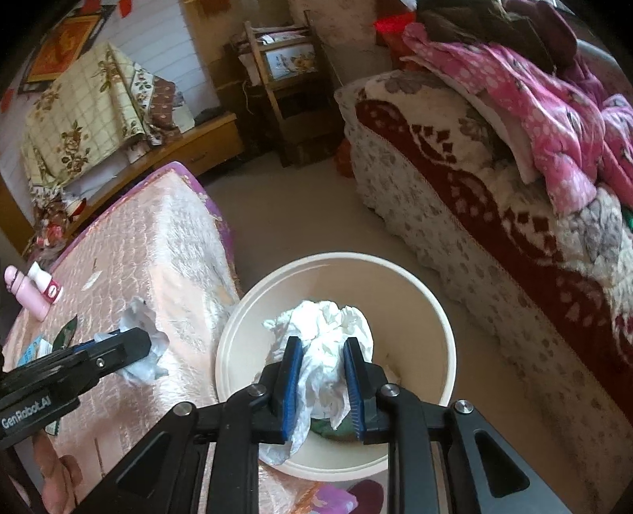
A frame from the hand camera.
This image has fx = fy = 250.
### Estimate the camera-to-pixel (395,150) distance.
around 19.7 inches

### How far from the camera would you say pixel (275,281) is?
around 12.1 inches

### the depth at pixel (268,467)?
around 6.8 inches

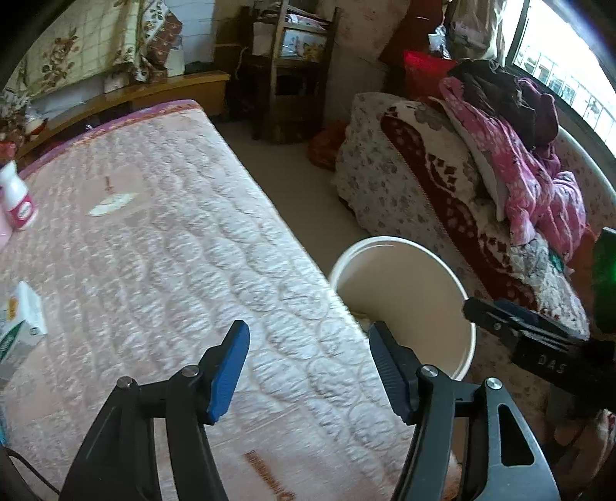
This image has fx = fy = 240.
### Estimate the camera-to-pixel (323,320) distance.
around 7.1 inches

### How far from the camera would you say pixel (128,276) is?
around 6.4 inches

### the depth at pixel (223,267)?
around 7.5 inches

